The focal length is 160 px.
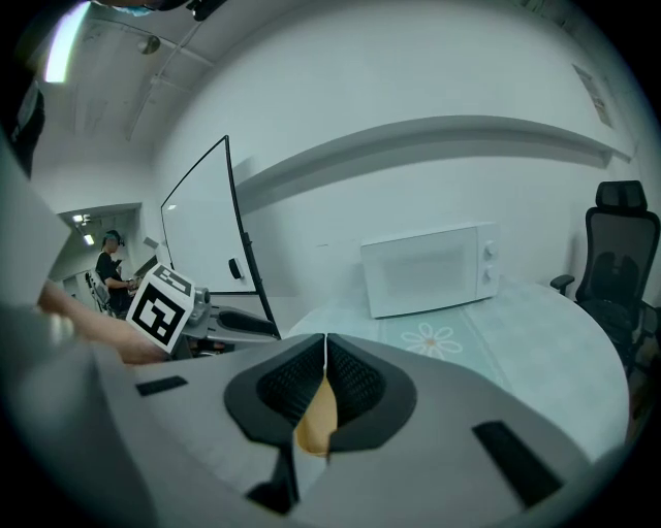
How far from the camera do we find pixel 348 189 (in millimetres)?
787

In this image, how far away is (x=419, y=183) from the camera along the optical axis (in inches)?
26.32

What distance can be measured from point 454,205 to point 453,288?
49.8 cm

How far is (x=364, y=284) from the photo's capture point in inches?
31.97

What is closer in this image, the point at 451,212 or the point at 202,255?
the point at 451,212

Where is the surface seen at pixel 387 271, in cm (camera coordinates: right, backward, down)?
(16.5, -43.5, 3.1)

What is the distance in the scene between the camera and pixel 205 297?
0.182m

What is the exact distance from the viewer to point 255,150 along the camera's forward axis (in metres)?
0.741

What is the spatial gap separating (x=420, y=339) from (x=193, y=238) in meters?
1.352

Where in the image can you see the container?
(318,419)

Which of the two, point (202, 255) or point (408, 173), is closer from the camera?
point (408, 173)

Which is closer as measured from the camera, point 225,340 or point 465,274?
point 225,340

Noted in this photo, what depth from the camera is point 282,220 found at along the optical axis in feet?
3.136

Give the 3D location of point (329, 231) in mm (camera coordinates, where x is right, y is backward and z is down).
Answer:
(-3, -877, -170)

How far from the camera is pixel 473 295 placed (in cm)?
38.6

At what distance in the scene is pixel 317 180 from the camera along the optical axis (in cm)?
82.5

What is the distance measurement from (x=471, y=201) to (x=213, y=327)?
1.039m

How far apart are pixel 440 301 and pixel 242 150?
4.123ft
